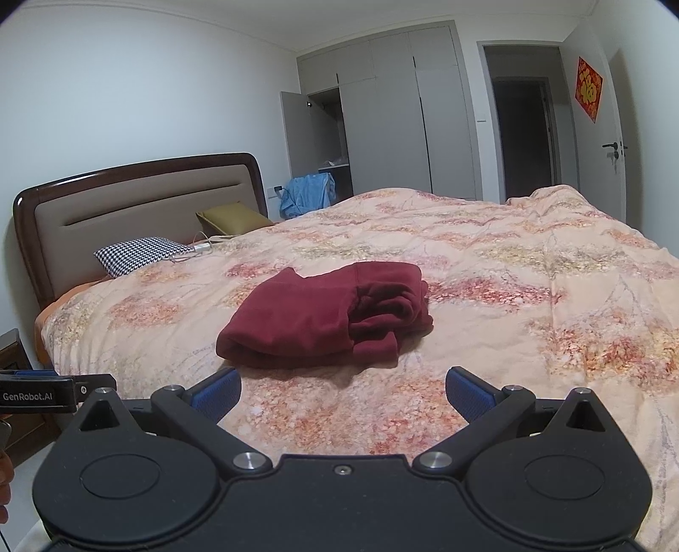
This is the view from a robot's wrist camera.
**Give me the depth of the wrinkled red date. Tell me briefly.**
I can't find the wrinkled red date in this picture.

